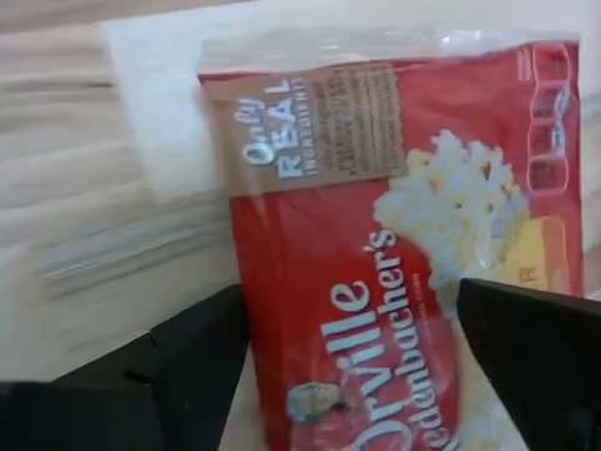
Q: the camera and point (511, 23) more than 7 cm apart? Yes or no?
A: Yes
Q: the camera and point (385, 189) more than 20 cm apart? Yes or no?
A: No
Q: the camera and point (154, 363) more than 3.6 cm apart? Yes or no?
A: Yes
